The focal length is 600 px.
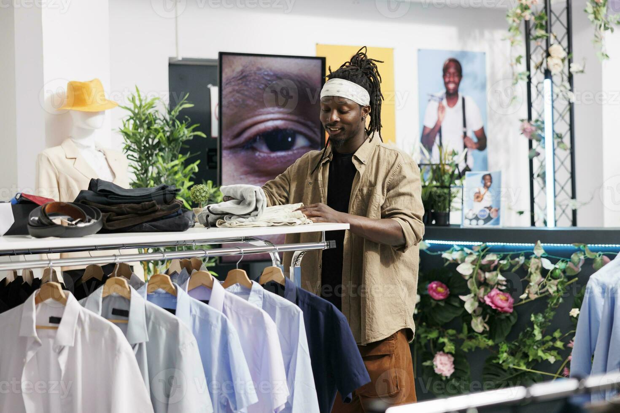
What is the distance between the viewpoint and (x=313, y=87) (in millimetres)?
4621

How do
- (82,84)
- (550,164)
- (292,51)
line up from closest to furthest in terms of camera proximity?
1. (82,84)
2. (550,164)
3. (292,51)

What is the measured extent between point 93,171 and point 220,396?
2119 mm

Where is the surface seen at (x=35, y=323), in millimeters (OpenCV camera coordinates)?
(-715, 303, 1562)

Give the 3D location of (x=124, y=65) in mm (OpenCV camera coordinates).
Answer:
(-1450, -1107, 4695)

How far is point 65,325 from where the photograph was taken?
1.56m

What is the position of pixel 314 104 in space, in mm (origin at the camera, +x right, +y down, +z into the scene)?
(38, -795, 4664)

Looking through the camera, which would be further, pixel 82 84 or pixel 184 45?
pixel 184 45

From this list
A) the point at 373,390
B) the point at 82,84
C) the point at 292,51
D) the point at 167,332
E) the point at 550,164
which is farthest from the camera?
the point at 292,51

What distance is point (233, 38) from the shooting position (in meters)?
5.02

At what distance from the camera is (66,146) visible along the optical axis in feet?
11.2

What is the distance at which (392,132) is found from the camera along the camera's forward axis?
5.55m

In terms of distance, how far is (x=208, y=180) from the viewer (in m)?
4.96

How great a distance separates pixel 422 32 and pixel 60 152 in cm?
365

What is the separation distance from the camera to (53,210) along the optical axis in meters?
1.65

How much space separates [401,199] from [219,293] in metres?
0.85

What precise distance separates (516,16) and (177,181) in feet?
11.0

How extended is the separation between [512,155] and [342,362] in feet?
15.4

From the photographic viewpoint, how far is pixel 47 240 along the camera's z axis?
4.98ft

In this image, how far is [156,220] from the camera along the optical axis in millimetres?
1799

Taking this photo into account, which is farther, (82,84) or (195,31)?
(195,31)

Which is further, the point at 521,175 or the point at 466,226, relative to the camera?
the point at 521,175

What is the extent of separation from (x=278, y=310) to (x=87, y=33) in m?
2.76
